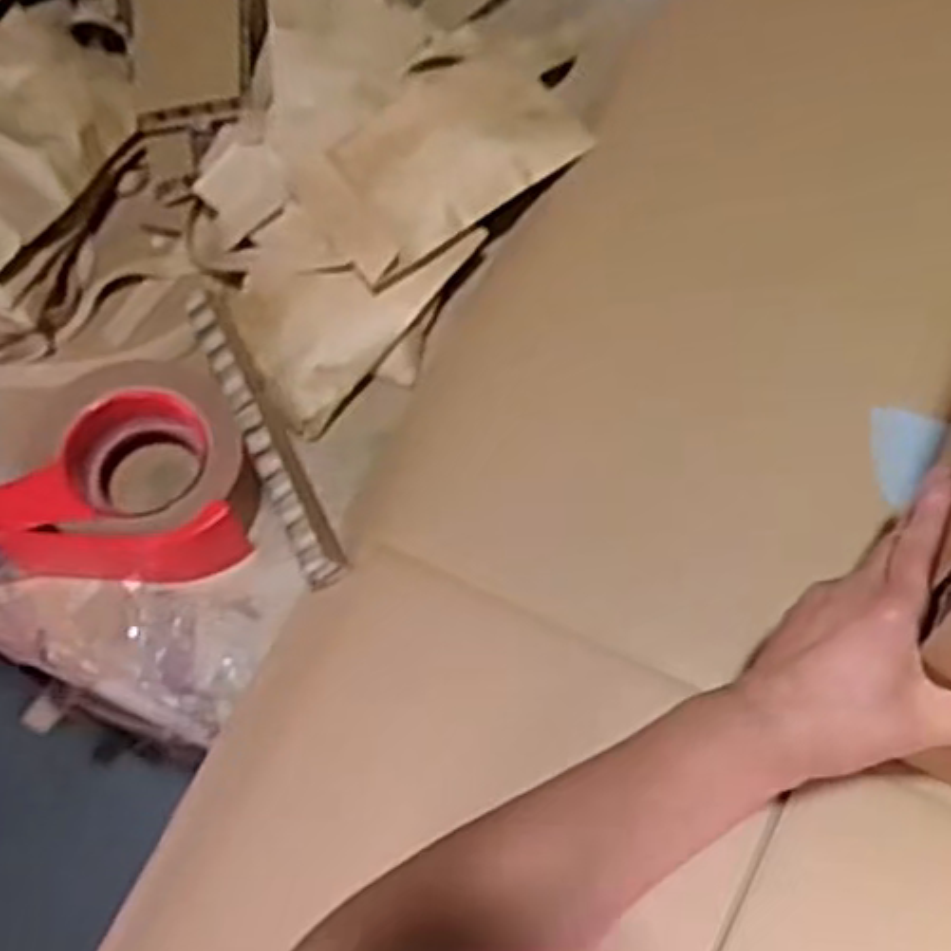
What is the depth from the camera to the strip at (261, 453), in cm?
68.7
